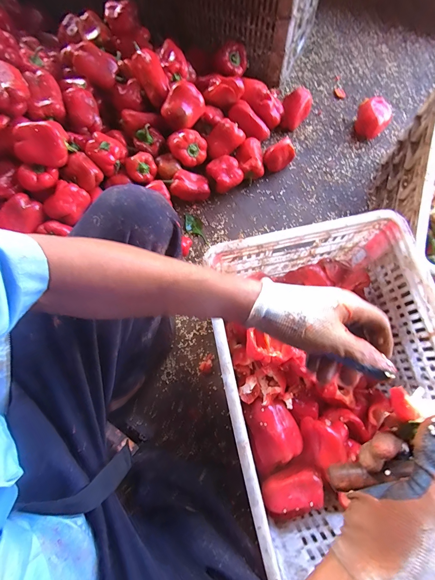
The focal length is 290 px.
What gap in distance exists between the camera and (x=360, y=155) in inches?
34.24

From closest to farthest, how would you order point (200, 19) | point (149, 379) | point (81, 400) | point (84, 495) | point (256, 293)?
point (256, 293) < point (84, 495) < point (81, 400) < point (149, 379) < point (200, 19)

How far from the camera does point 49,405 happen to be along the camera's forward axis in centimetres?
36.9

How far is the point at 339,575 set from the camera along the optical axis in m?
0.25

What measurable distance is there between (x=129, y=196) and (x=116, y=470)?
355 mm

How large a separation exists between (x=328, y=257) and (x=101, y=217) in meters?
0.47

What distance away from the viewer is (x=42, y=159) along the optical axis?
0.73 metres

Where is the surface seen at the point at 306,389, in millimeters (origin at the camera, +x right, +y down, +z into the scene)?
(177, 196, 575)

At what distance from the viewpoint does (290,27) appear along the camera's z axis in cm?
82.7

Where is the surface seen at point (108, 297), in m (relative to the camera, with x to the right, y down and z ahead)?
(-0.111, 0.008, 0.296)

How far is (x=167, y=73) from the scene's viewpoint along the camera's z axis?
841 millimetres

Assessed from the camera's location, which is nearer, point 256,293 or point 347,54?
point 256,293

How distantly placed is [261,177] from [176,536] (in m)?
0.83

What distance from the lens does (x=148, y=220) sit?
1.177 ft

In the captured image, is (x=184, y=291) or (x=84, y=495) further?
(x=84, y=495)

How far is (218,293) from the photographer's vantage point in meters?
0.28

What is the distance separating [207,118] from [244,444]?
835 mm

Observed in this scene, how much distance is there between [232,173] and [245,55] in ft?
1.40

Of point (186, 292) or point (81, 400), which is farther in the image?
point (81, 400)

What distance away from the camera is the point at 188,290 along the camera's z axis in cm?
28.1

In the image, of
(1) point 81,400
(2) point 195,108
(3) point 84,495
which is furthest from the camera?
(2) point 195,108

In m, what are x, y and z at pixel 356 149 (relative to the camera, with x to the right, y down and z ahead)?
(0.420, -0.426, 0.878)

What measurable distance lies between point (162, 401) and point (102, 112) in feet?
2.86
